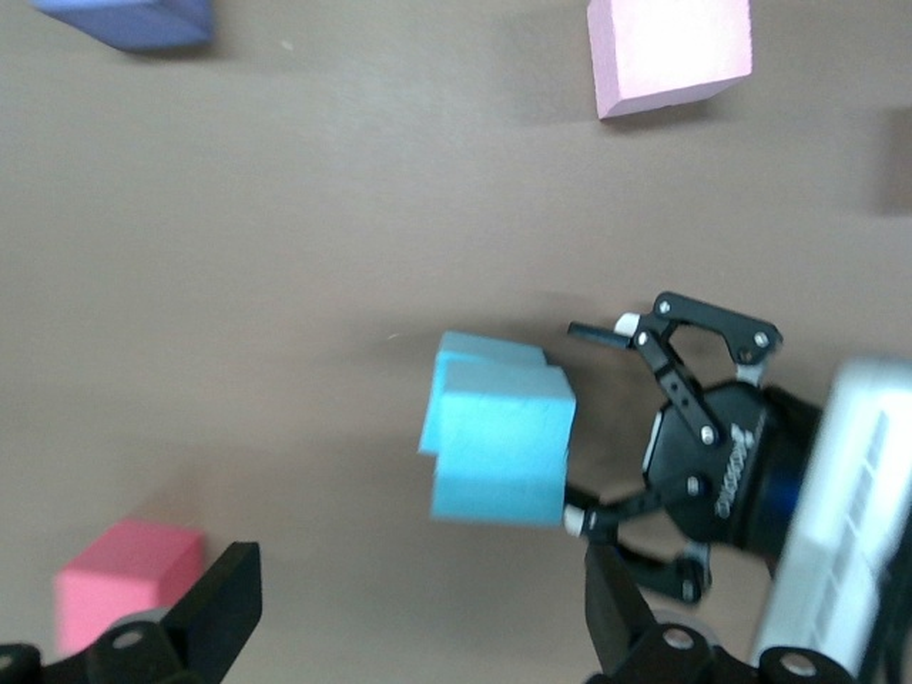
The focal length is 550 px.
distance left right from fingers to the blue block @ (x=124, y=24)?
left by 16.3 centimetres
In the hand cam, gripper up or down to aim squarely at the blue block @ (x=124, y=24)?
up
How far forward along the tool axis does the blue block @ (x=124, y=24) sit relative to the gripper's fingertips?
about 13.7 centimetres
